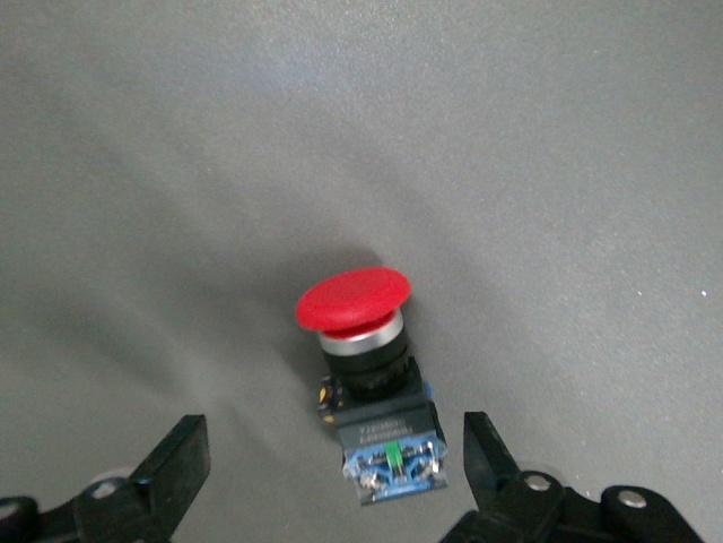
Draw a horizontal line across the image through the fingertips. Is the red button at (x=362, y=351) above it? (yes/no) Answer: yes
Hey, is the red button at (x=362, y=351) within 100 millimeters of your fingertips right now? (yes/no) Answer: yes
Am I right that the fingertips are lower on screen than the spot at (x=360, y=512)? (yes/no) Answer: no
